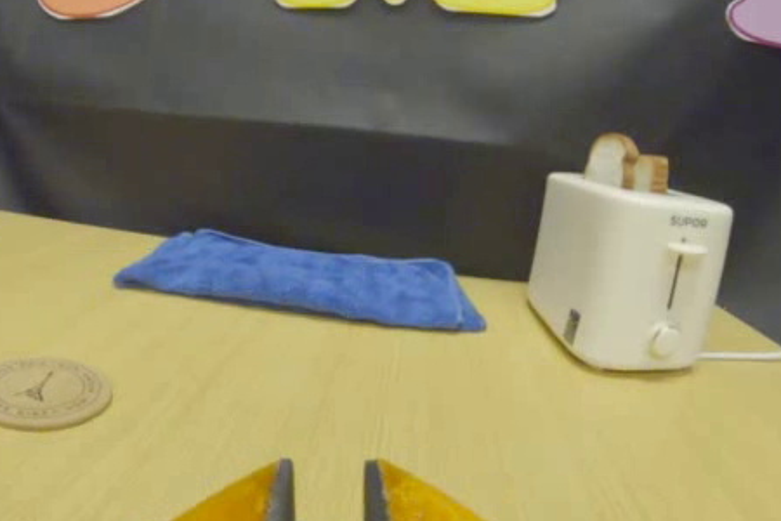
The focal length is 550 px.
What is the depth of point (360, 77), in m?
0.65
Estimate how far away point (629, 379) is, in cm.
39.5
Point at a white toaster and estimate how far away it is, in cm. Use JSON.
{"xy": [632, 244], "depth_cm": 38.9}
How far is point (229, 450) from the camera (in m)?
0.27
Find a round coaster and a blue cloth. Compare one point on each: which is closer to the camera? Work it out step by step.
Round coaster: at (30, 391), depth ≈ 29.1 cm
Blue cloth: at (216, 266), depth ≈ 56.2 cm
Depths: 29.1 < 56.2
Closer to the camera: round coaster
